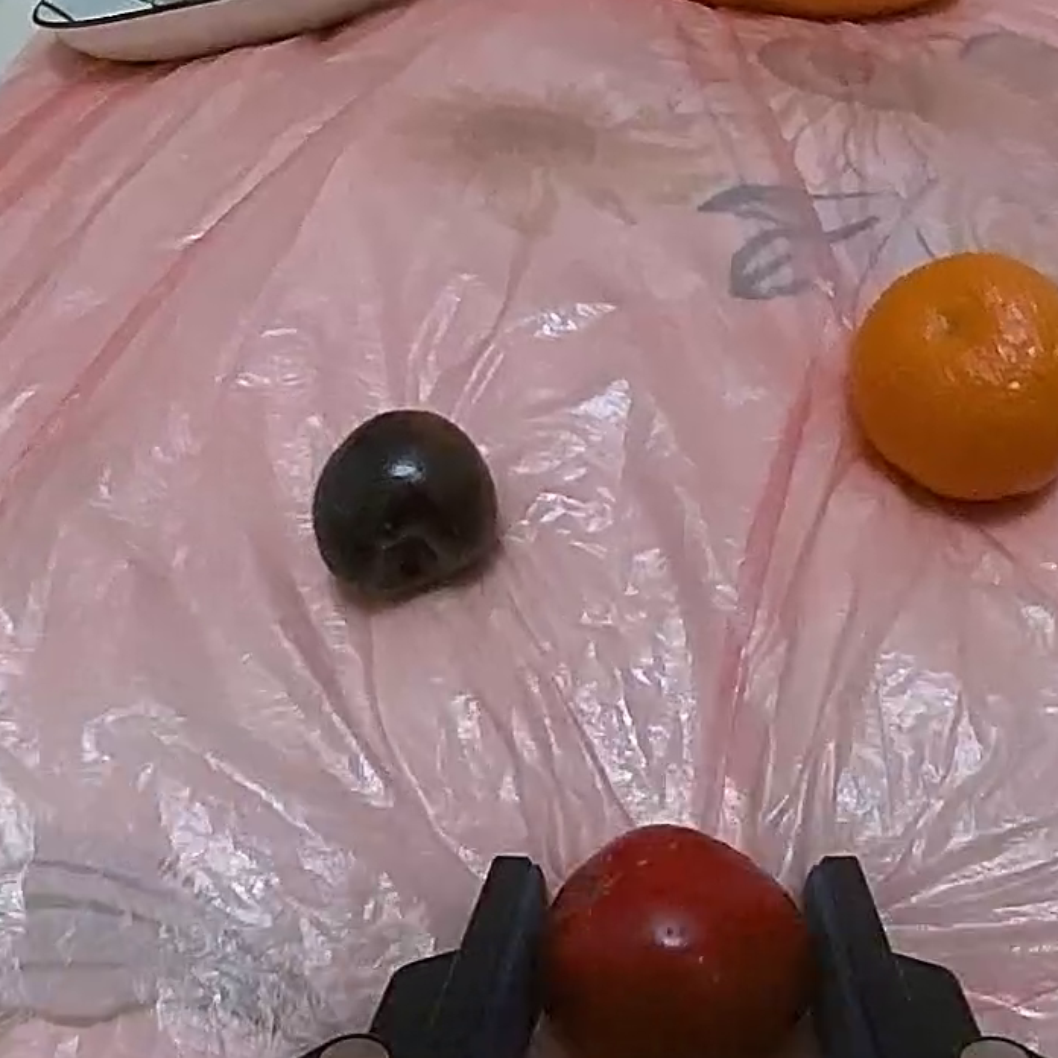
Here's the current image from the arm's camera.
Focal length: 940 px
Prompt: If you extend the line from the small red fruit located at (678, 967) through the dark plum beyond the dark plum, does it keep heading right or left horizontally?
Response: left

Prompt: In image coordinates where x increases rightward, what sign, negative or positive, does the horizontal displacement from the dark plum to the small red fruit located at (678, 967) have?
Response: positive

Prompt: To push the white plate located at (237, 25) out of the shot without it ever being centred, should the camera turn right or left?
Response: right

